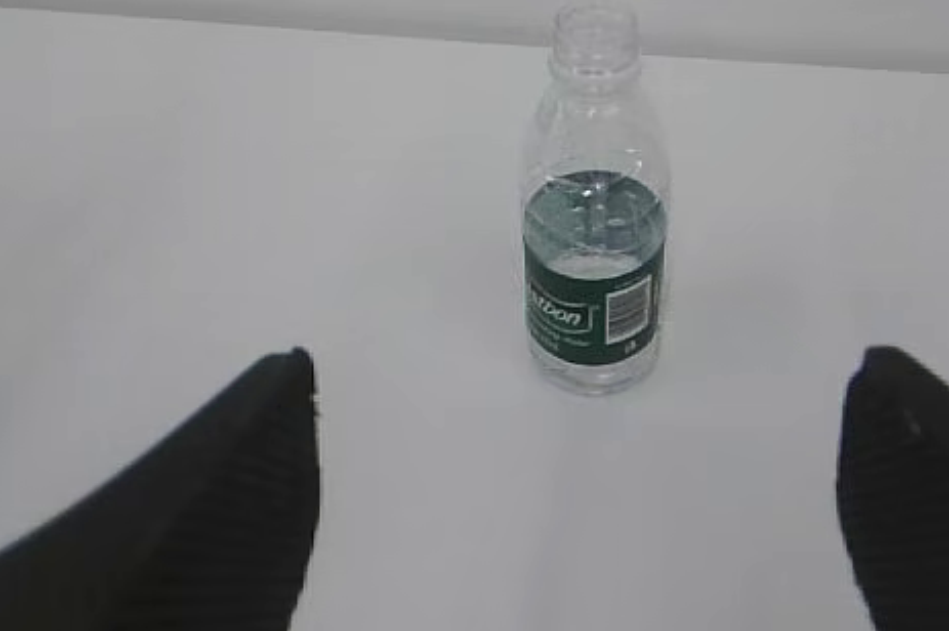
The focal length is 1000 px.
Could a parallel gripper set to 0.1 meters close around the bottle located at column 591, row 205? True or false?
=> True.
